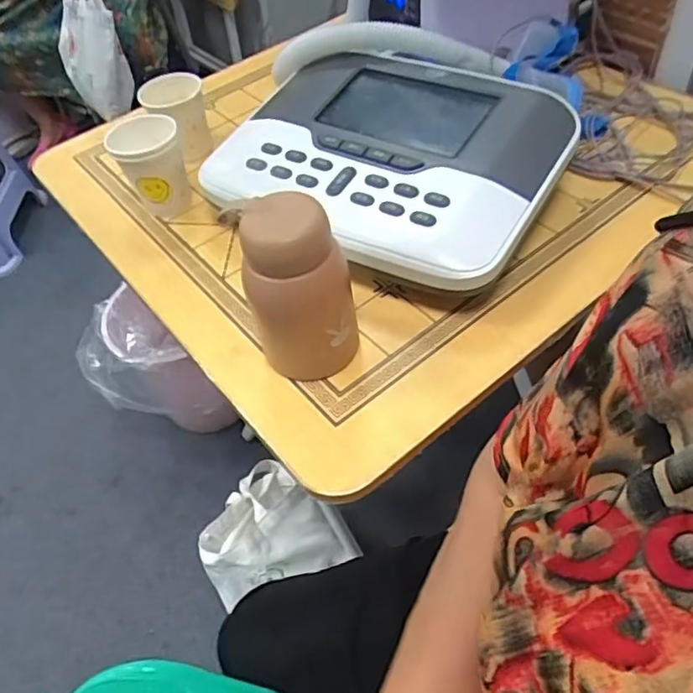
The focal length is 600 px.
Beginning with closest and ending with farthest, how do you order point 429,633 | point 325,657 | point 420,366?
point 429,633 → point 420,366 → point 325,657

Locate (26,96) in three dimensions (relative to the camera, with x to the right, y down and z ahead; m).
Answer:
(-0.905, -0.706, 1.697)

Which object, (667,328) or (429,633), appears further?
(429,633)

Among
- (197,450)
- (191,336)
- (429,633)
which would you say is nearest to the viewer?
(429,633)

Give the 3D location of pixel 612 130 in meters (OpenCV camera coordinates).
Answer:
(0.269, -0.219, 0.607)

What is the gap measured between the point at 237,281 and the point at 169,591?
780mm

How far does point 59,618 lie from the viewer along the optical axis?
108.5 centimetres

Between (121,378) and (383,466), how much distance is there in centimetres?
75.8

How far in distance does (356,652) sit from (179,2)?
1.795 metres

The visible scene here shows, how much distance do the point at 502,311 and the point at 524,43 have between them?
1.001 feet

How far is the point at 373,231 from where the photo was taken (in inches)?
19.15

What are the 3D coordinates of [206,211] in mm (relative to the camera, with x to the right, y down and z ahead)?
(-142, -137, 610)

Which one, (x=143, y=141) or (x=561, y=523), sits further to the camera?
(x=143, y=141)

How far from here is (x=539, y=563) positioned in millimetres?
265

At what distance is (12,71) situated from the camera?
1.583m

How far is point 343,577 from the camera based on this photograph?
0.598 m

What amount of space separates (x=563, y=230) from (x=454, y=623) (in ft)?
1.127

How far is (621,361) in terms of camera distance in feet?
0.812

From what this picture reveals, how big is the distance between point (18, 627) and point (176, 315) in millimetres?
878

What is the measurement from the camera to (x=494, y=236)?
0.466 meters

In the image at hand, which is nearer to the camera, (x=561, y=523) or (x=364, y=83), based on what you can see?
(x=561, y=523)

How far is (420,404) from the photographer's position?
0.443 m

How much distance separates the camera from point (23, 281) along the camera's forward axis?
5.526 ft
